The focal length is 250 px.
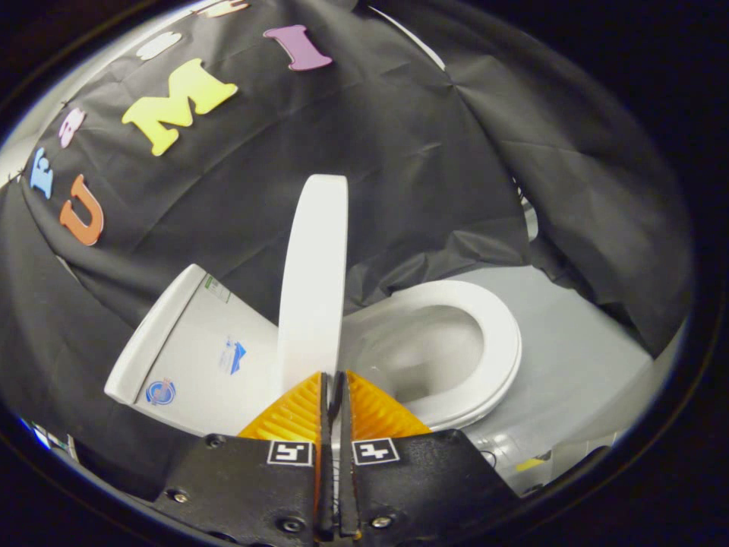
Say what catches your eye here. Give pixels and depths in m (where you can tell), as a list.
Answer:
- white toilet lid (314,273)
- white seat ring (494,343)
- pale grey floor (577,343)
- white tank (189,358): 0.309 m
- open bowl (424,358)

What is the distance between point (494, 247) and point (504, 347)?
0.797 metres

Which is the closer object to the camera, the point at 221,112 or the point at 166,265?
the point at 221,112

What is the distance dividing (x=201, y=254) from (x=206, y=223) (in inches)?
6.85

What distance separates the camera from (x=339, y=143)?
769 mm

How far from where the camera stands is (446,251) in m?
1.096

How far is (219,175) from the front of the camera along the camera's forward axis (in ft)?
2.317

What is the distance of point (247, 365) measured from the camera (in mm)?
424

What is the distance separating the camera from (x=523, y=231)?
2.973ft

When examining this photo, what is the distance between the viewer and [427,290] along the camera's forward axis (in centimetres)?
50.9

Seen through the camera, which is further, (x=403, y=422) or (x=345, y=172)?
(x=345, y=172)

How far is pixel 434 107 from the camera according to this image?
66.5 cm

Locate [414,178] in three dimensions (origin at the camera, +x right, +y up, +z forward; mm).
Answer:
(213, 433, 904)

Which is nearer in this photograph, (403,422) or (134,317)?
(403,422)

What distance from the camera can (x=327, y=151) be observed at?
779mm

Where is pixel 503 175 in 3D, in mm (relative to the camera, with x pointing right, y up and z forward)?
(566, 442, 777)

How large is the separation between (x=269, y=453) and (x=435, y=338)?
50.1 cm

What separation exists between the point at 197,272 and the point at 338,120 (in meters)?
0.737
